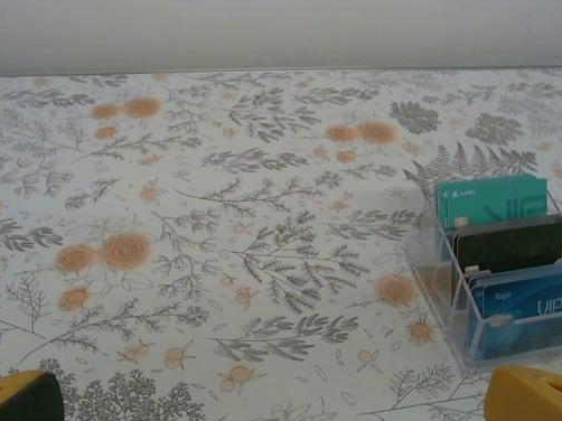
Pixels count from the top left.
In this image, is the card holder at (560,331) less than 13 cm from the tips of the fingers?
Answer:
nope
